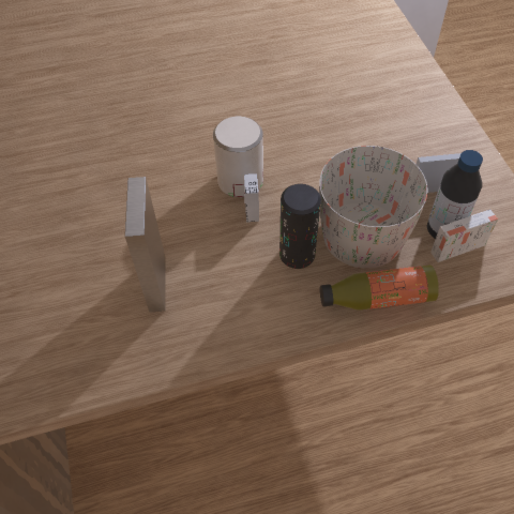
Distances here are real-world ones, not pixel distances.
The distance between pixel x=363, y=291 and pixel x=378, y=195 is 19.4 centimetres.
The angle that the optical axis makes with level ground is 55°.
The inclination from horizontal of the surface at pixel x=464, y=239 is 90°.
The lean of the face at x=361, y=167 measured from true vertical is 5°.
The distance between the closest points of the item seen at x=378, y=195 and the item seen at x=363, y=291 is 2.2 centimetres.
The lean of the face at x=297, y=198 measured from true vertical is 90°.
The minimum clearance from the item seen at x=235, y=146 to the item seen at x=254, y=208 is 0.9 centimetres.
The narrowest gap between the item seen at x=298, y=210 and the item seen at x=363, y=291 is 5.0 centimetres.
